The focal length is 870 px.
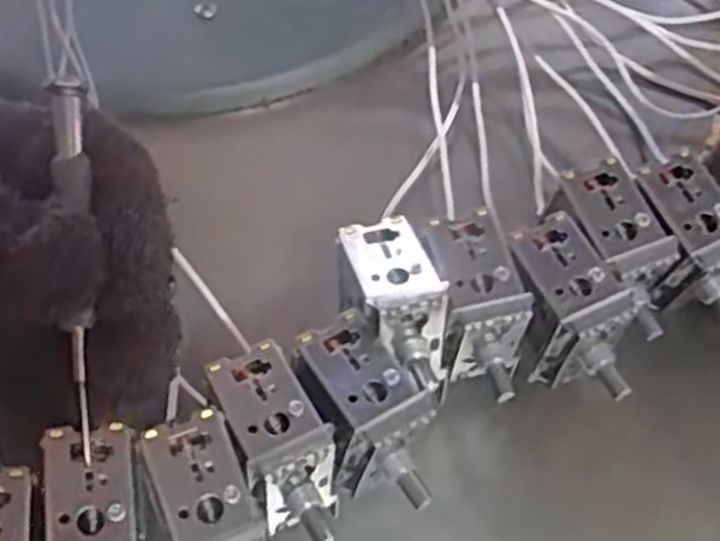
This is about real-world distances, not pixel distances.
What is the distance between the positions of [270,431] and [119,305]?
5.1cm

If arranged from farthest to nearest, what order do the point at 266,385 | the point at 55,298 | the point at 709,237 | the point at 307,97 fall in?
the point at 307,97 > the point at 709,237 > the point at 266,385 > the point at 55,298

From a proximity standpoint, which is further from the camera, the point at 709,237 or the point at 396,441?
the point at 709,237

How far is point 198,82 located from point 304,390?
0.17 m

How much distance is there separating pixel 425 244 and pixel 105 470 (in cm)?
10.9

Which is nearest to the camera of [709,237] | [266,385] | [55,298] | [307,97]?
[55,298]

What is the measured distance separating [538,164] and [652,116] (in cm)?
5.7

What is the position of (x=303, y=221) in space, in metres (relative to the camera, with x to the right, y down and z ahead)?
(-0.022, -0.019, 0.332)

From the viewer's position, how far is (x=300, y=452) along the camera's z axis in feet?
0.73

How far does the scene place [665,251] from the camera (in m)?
0.26

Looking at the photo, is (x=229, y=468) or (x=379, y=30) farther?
(x=379, y=30)

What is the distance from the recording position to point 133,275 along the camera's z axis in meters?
0.21

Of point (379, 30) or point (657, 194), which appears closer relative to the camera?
point (657, 194)

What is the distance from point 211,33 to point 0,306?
183 millimetres

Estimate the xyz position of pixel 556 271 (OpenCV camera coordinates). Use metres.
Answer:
(0.057, 0.000, 0.254)

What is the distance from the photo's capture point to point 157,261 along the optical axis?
0.714 ft

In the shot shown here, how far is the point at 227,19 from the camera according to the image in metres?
0.36

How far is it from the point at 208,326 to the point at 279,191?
7.1 cm

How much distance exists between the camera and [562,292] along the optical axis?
25.1cm

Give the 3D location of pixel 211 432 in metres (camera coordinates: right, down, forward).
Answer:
(-0.038, 0.042, 0.224)

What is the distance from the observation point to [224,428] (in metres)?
0.23

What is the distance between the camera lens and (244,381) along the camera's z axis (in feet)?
0.77

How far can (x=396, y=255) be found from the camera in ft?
0.84
